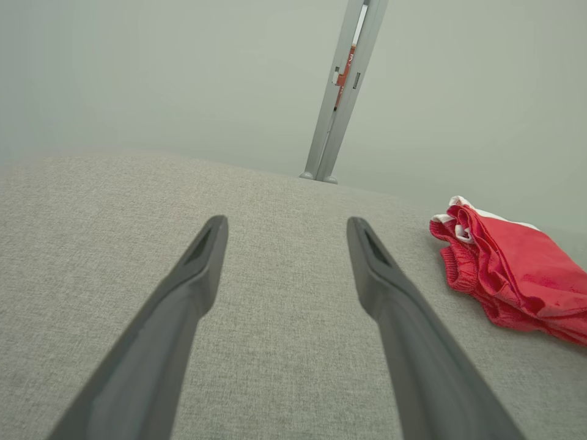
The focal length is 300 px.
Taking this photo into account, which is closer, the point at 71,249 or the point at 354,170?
the point at 71,249

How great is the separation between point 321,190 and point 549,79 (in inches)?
27.50

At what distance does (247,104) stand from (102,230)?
0.52 m

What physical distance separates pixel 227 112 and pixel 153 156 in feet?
1.05

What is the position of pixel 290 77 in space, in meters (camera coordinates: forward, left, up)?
(0.662, 0.006, 0.320)

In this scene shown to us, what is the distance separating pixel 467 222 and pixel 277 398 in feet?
0.82

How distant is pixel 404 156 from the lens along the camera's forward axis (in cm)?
78.7

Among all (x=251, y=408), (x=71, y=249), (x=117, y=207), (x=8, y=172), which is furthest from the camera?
(x=8, y=172)

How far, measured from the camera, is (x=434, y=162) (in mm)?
804

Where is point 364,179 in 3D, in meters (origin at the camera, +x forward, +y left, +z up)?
(0.819, -0.191, 0.111)

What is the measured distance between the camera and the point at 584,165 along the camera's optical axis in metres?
0.84

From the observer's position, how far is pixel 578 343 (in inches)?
10.36

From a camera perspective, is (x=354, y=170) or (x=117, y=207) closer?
(x=117, y=207)

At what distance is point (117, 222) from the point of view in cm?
27.1

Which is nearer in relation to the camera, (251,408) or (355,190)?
(251,408)

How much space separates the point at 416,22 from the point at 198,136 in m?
0.54

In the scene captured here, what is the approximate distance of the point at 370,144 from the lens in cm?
76.3

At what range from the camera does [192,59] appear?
0.62 meters

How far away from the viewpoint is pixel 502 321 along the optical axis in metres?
0.26

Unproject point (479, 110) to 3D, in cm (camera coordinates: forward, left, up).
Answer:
(73.3, -45.4, 26.6)

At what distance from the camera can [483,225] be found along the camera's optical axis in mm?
303

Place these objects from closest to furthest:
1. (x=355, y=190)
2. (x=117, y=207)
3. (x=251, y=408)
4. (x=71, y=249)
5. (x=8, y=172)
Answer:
1. (x=251, y=408)
2. (x=71, y=249)
3. (x=117, y=207)
4. (x=8, y=172)
5. (x=355, y=190)

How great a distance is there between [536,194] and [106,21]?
3.891 ft
